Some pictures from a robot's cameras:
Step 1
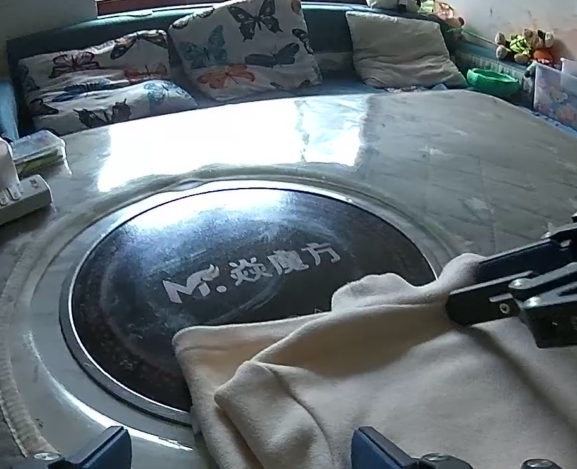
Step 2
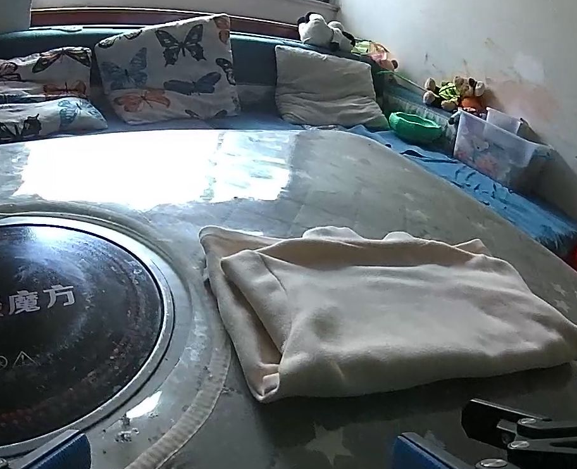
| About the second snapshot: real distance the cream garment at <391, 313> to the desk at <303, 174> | 288 millimetres |
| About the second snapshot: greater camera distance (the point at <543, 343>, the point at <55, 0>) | the point at <55, 0> |
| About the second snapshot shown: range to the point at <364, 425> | 232 millimetres |
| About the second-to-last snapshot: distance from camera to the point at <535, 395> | 175 millimetres |
